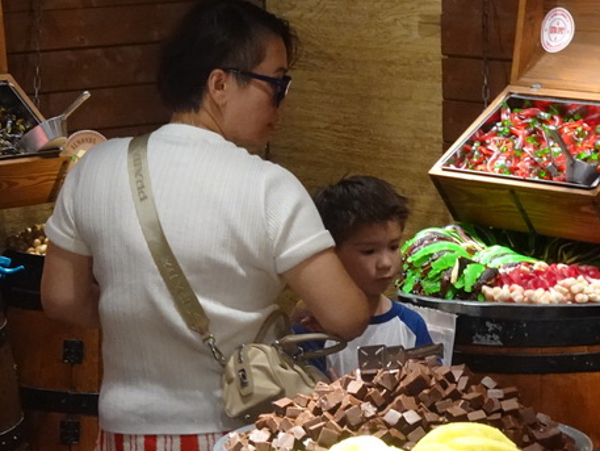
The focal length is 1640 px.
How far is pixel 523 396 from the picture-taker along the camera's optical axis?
437 cm

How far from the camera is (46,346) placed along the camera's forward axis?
5.42 m

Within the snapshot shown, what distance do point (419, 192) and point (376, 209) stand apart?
210 centimetres

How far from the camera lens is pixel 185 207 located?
3624 mm

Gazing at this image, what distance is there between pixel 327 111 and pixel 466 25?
3.28ft

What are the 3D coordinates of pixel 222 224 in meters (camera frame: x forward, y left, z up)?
(3.61, 0.17, 0.00)

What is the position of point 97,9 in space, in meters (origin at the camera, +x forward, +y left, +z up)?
(6.68, 0.82, 0.87)

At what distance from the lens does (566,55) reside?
220 inches

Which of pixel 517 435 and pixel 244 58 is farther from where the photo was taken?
pixel 244 58

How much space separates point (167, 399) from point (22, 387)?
1856 millimetres

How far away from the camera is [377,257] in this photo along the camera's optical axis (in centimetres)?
436

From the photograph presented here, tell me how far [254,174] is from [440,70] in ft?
9.09

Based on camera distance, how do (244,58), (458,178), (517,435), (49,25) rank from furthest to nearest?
(49,25), (458,178), (244,58), (517,435)

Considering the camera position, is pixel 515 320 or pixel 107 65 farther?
pixel 107 65

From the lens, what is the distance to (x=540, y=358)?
4.34 metres

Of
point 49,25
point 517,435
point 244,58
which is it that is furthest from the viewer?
point 49,25

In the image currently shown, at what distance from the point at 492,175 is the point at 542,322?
1075 millimetres

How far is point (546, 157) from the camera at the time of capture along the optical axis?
5.25m

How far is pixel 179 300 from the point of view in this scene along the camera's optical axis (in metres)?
3.64

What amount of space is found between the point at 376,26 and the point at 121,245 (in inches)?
122

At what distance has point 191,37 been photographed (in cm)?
380

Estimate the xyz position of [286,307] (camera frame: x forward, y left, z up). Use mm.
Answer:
(7034, 57, -350)

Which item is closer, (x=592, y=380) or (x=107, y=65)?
(x=592, y=380)
